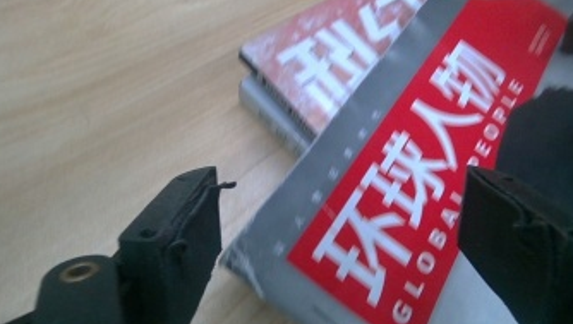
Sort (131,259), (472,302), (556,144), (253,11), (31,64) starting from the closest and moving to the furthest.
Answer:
(131,259), (472,302), (556,144), (31,64), (253,11)

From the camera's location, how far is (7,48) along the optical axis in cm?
17.7

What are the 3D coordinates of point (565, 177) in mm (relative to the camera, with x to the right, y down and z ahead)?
(116, 6, 149)

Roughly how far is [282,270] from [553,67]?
0.160 m

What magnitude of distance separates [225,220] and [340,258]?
0.059m

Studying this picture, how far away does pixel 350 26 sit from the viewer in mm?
168

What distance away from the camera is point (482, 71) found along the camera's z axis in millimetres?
163

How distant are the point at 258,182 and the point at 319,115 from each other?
4.3cm

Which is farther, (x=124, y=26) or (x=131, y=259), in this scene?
(x=124, y=26)

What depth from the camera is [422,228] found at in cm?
13.0

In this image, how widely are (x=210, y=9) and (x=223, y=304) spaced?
0.492ft

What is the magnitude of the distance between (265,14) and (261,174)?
94 mm

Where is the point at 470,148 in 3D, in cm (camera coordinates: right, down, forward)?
(7.5, -0.6, 14.8)

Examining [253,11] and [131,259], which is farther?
[253,11]

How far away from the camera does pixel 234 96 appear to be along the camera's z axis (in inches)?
7.23

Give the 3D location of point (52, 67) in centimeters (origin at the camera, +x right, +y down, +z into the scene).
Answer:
(-10.8, -4.4, 17.7)

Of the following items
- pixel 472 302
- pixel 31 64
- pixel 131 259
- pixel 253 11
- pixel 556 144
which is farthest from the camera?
pixel 253 11

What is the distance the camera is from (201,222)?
0.083 meters

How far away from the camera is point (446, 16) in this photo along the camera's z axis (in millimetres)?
172

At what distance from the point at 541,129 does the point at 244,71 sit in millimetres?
140

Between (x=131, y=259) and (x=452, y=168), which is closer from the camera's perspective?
(x=131, y=259)

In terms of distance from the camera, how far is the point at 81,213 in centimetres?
15.3

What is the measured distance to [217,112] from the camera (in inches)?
7.05
